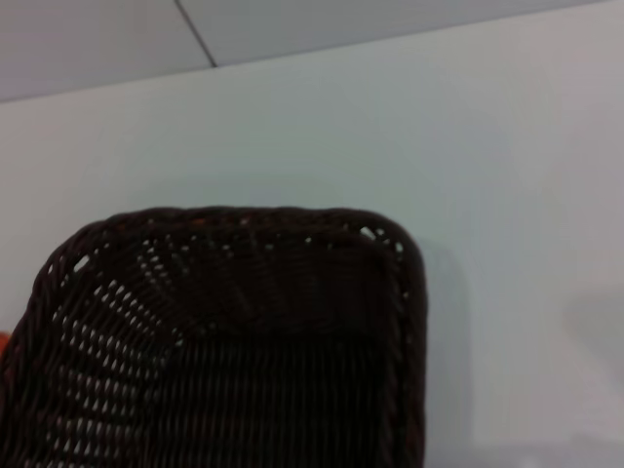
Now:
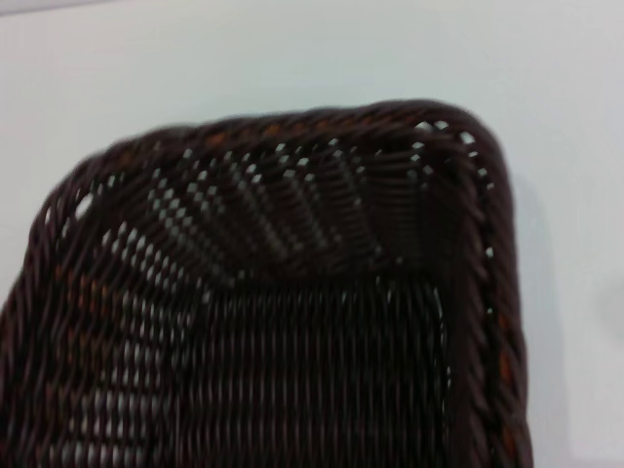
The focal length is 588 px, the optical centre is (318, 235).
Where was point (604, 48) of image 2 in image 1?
[455, 110]
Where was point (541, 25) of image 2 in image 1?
[405, 94]
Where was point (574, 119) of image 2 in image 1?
[435, 171]
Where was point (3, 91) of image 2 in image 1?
out of view
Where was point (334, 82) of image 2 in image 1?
[239, 151]
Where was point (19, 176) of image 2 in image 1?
out of view
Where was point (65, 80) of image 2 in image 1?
out of view
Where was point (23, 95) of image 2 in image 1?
out of view
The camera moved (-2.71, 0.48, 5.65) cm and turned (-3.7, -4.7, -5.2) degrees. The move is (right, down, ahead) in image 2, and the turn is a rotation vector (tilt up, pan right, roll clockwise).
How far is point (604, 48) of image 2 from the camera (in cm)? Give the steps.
In image 1: (455, 110)
Lens distortion: small
Corrected for the turn = (455, 110) rotated by (3.7, 4.7, 5.2) degrees = (523, 82)
Disparity in x = 523 - 604 = -81 px
Pixels from centre = 523 - 318 = 205 px
Depth = (focal length · move right - pixels from centre · move ahead) / disparity = (588 · (-2.71) - 205 · 5.65) / (-81) = (-1593.48 - 1158.25) / (-81) = -2751.73 / (-81) = 34.0 cm
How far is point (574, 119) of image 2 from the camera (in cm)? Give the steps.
In image 1: (435, 171)
Lens distortion: small
Corrected for the turn = (435, 171) rotated by (3.7, 4.7, 5.2) degrees = (495, 144)
Disparity in x = 495 - 574 = -79 px
Pixels from centre = 495 - 318 = 177 px
Depth = (focal length · move right - pixels from centre · move ahead) / disparity = (588 · (-2.71) - 177 · 5.65) / (-79) = (-1593.48 - 1000.05) / (-79) = -2593.53 / (-79) = 32.8 cm
